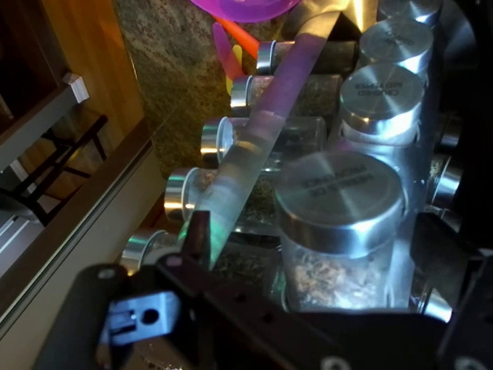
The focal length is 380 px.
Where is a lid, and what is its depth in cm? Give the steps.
Pixel: (397, 40)
Endpoints: (360, 38), (432, 48)
Apparent size = √((432 - 360)² + (48 - 38)²) = 73 px
Real size ≈ 4.4 cm
Distance = focal length × real size / apparent size = 380 × 4.4 / 73 = 22.9 cm
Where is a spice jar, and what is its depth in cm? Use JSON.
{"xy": [340, 201], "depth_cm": 13.7}
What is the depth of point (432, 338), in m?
0.09
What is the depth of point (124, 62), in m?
1.85
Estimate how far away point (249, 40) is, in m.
0.42
